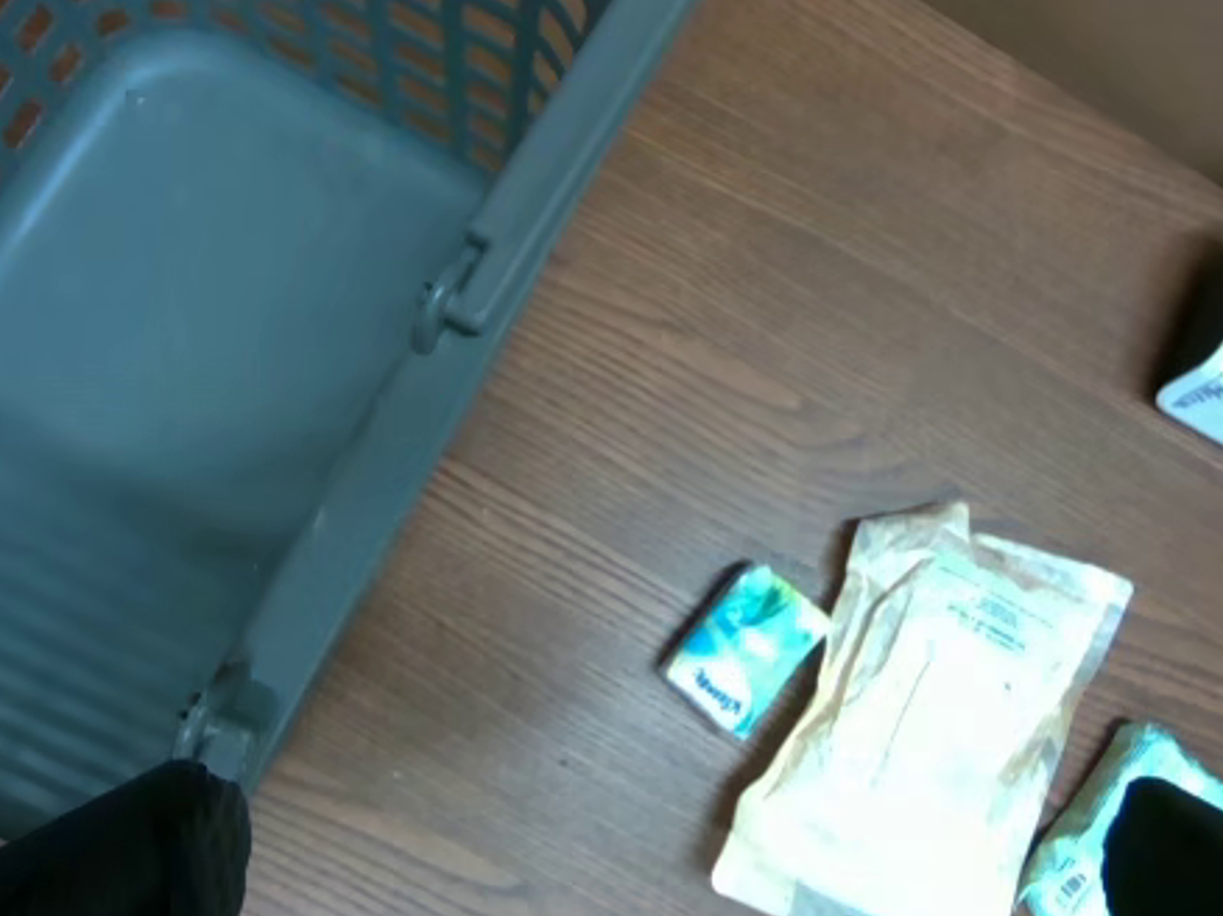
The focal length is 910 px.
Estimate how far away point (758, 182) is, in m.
0.50
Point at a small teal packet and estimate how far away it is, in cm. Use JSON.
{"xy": [758, 632], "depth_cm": 44.0}
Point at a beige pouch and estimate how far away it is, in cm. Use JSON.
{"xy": [889, 814], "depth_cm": 43.6}
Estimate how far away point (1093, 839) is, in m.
0.46
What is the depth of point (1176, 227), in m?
0.54
